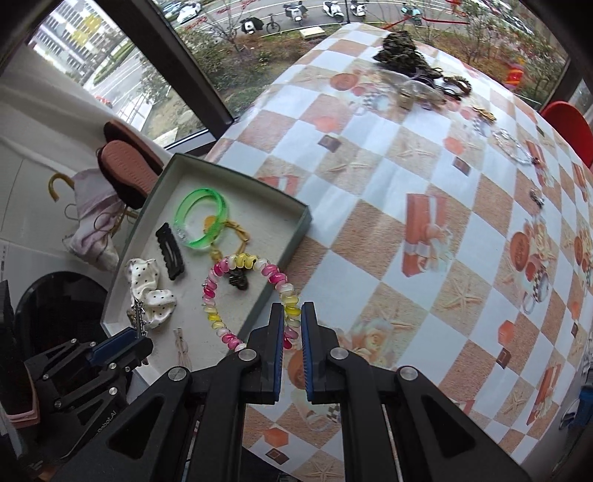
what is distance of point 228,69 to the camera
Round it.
around 137 centimetres
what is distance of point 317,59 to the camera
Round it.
around 29 centimetres
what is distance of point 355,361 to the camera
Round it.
around 7 centimetres
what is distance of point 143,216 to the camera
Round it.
around 27 centimetres
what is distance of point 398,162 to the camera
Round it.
around 24 centimetres
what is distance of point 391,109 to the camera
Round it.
around 25 centimetres
